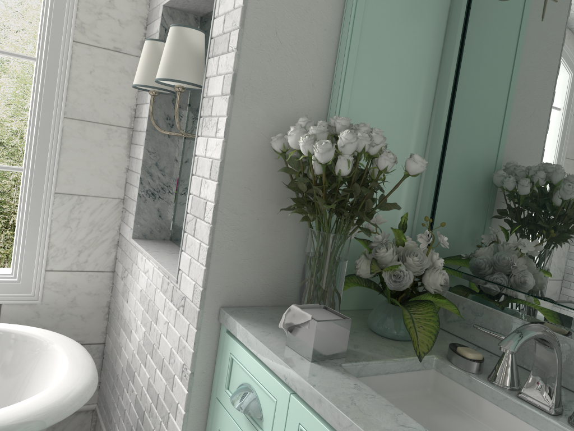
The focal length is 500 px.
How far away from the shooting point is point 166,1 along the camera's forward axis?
2.22 metres

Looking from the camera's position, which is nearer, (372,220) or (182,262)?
(372,220)

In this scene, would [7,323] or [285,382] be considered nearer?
[285,382]

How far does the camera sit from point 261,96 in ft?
5.11

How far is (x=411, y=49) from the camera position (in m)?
1.76

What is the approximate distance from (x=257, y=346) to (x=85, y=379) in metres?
0.81

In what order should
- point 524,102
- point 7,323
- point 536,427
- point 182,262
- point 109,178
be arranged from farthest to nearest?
1. point 109,178
2. point 7,323
3. point 182,262
4. point 524,102
5. point 536,427

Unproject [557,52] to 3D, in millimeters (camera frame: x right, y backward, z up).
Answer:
(795, -1460, 417)

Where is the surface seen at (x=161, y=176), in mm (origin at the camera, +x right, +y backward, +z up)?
(-598, -2371, 86)

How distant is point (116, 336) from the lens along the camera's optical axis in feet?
7.97

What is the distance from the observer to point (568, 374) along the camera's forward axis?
1.33 metres

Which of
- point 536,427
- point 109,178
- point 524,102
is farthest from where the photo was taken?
point 109,178

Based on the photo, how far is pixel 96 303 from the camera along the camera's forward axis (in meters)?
2.57

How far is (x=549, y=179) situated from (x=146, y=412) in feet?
5.35

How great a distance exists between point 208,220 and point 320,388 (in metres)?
0.65

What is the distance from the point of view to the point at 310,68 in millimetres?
1632

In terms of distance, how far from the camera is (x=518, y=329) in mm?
1129

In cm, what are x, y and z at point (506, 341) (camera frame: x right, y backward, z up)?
(49, -111, -33)

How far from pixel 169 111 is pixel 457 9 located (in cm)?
133

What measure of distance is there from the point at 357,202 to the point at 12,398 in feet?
5.33

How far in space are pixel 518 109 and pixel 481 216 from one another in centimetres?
36

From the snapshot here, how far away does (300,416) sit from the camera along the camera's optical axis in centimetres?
115

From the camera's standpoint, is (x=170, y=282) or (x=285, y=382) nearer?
(x=285, y=382)
